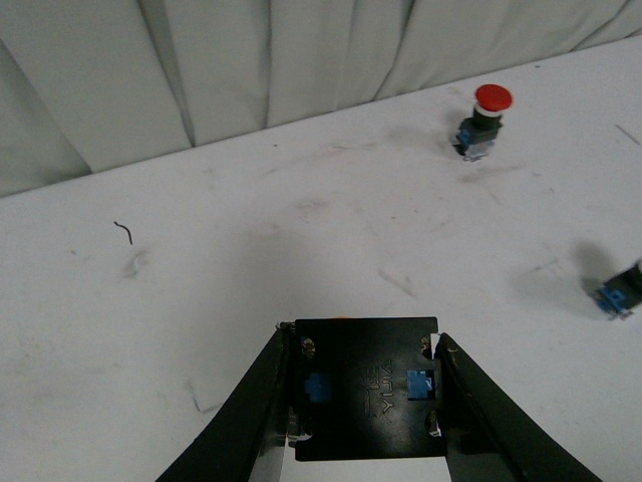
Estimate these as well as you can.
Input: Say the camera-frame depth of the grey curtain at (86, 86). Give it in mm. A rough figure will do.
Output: About 326 mm.
